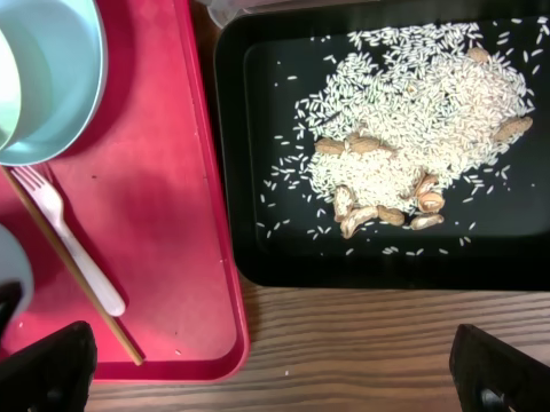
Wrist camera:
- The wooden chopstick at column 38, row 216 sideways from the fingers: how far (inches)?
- 8.4 in to the left
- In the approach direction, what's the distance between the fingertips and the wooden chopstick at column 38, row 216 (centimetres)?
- approximately 22.6 cm
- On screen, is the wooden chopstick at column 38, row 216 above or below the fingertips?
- above
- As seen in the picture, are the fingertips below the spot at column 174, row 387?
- no
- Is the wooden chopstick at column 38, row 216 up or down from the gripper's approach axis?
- down
